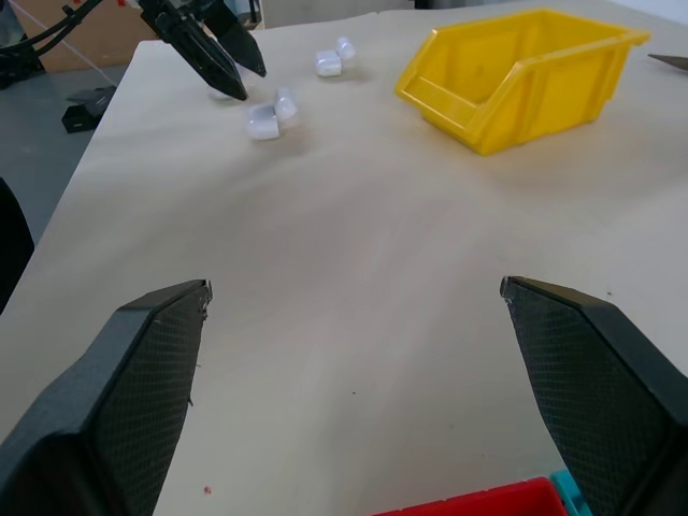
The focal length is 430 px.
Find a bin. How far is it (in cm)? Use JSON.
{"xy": [516, 70], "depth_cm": 31.2}
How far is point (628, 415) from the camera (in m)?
0.062
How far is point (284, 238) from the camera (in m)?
0.290
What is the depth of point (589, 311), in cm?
7.3
